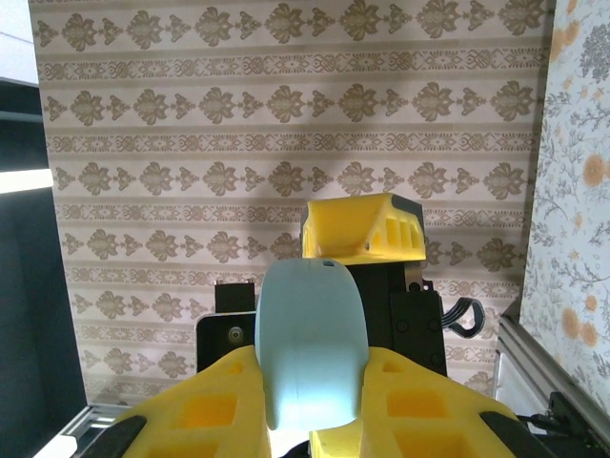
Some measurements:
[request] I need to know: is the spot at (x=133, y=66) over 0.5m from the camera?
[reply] yes
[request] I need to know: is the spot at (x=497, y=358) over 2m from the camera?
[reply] no
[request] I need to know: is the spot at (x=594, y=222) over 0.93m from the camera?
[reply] no
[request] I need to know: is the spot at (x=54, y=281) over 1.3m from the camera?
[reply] yes
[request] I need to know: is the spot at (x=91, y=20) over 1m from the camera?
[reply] no
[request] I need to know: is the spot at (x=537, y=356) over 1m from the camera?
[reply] no
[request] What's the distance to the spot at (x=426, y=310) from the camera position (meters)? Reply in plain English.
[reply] I'd say 0.185m.
